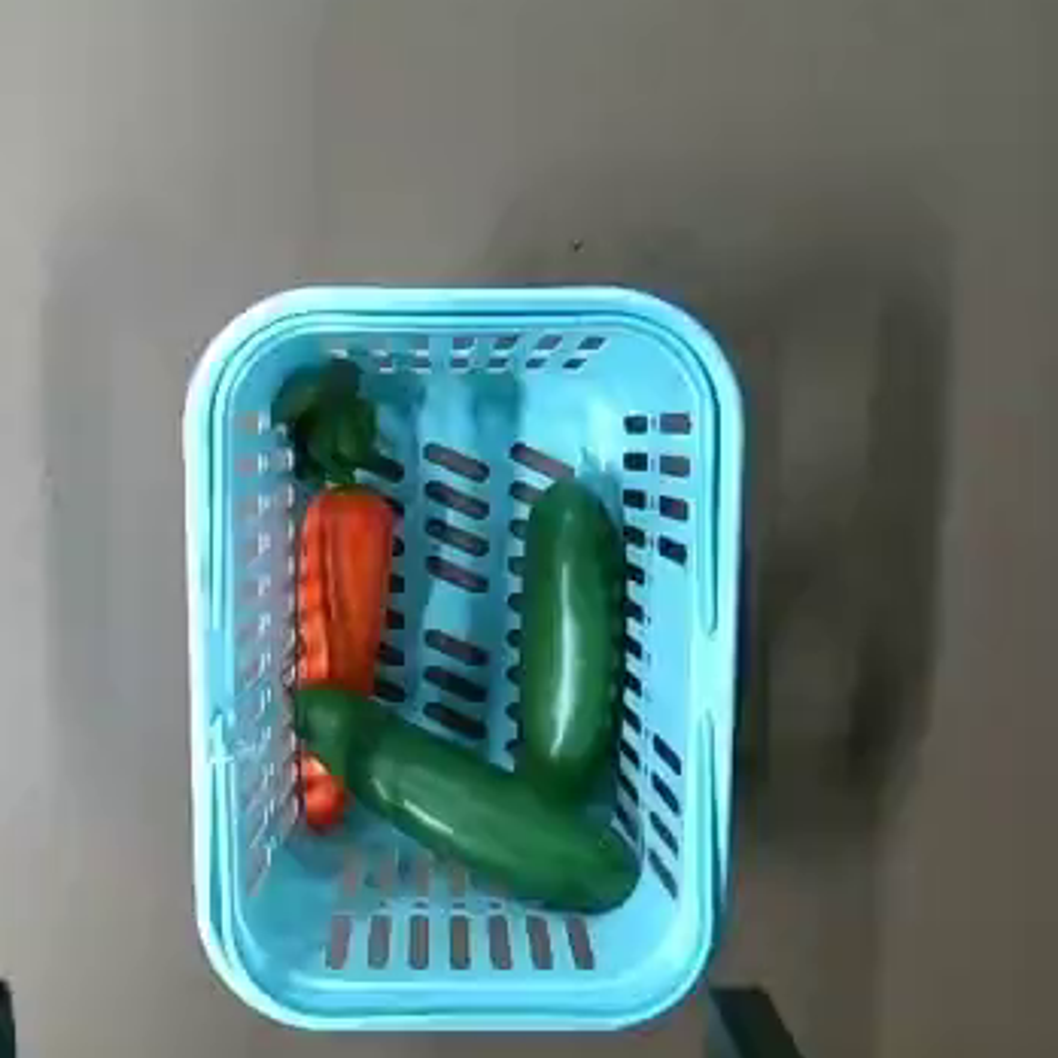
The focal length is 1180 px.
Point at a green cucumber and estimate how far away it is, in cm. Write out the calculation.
Position in the image: (472, 810)
Edges: (295, 719), (630, 893)
Apparent size = sqrt((630 - 295)^2 + (893 - 719)^2) = 377 px
Physical size ≈ 16.5 cm
Depth = focal length * physical size / apparent size = 1180 * 16.5 / 377 = 51.6 cm
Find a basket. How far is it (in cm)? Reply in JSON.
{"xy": [506, 390], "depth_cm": 56.3}
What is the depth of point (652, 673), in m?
0.50
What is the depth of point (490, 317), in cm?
41.8
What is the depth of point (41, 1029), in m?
0.61
